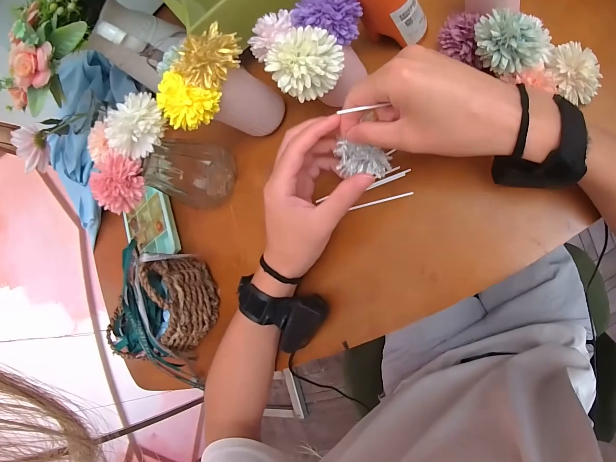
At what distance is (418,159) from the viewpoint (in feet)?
0.996

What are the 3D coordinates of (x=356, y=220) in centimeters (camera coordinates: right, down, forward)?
(5.0, -1.0, 33.3)

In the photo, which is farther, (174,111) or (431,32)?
(431,32)

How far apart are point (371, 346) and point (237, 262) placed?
1.189 ft

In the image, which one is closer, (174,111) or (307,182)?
(174,111)

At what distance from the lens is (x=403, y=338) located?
550 millimetres

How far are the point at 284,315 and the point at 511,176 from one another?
0.250 m

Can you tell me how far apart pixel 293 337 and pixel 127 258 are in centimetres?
25.8

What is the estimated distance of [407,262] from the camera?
307mm

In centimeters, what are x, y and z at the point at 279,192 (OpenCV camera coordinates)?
(-2.4, -3.2, 27.1)

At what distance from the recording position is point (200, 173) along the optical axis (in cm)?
42.9

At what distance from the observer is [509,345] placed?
1.335 ft

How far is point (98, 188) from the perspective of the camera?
25.4cm

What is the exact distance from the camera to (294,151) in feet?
0.846

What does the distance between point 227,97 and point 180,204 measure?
214 millimetres

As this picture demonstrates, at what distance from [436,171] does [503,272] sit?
0.120 meters

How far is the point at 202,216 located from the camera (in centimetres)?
43.4

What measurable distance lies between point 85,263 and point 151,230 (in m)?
0.675

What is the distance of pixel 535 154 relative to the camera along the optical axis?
0.544 ft

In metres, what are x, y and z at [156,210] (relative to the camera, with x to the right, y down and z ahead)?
(-0.237, -0.029, 0.461)
